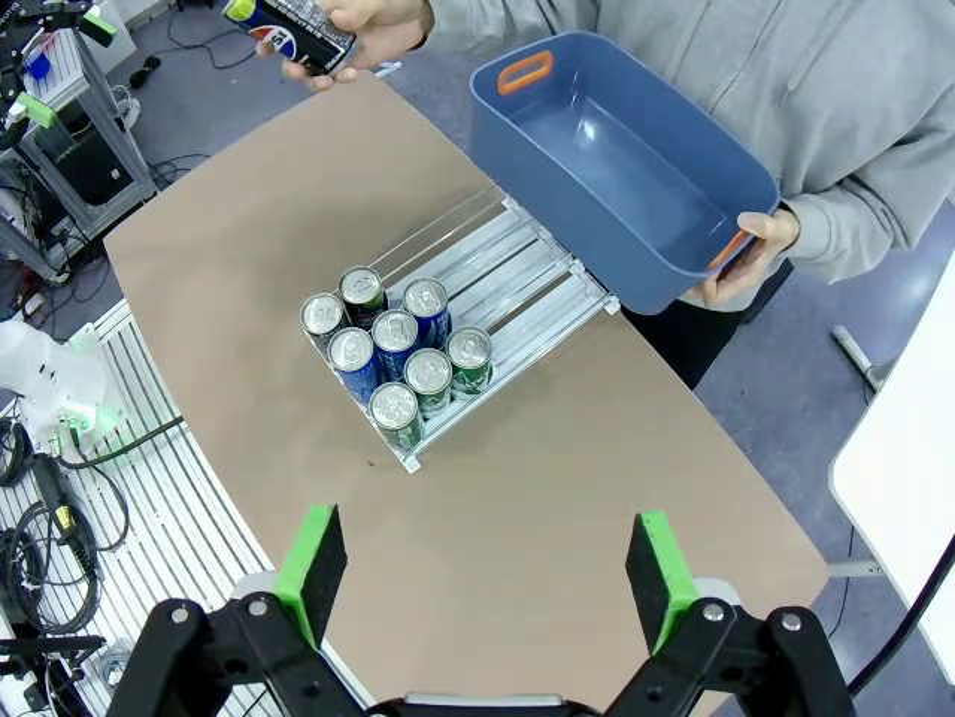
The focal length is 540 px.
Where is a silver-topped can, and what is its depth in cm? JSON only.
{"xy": [429, 366], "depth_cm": 57.8}
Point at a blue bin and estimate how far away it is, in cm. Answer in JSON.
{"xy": [637, 182], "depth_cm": 54.8}
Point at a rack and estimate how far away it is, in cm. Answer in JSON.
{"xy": [515, 284], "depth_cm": 76.4}
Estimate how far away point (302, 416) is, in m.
0.700
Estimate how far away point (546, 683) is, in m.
0.602
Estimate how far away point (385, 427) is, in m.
0.562
